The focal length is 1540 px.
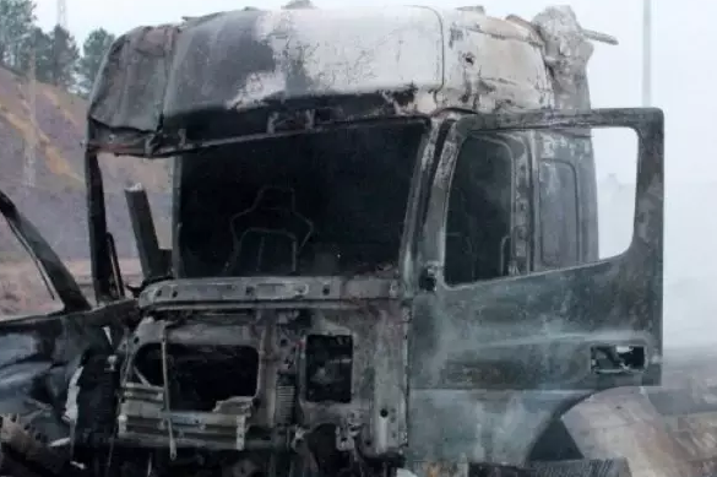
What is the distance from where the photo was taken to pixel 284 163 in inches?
276

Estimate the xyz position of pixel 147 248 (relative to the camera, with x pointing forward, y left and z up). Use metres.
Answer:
(7.74, 1.04, -0.05)

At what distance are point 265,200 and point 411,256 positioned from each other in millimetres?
1278

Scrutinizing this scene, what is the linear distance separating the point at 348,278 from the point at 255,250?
118 centimetres

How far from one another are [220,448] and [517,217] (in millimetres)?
1880

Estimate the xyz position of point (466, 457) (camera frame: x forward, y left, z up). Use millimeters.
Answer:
(6135, -431, -881)

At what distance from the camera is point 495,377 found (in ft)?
20.4

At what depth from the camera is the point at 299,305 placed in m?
6.04

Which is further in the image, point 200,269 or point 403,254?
point 200,269

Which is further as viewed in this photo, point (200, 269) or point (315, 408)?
point (200, 269)

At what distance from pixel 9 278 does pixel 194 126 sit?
37.1 m

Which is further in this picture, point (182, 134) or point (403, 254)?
point (182, 134)

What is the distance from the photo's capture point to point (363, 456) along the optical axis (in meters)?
5.88

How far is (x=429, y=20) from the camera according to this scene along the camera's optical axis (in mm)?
6885

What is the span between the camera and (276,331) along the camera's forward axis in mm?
6045

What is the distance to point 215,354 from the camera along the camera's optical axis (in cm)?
628

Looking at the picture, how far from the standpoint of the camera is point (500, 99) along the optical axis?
7.18 m

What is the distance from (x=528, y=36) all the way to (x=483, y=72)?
739 mm

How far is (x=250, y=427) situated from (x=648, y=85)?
10549 mm

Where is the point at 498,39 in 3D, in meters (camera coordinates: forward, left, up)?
(7.26, -0.66, 0.93)

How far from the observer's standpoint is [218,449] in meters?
6.08
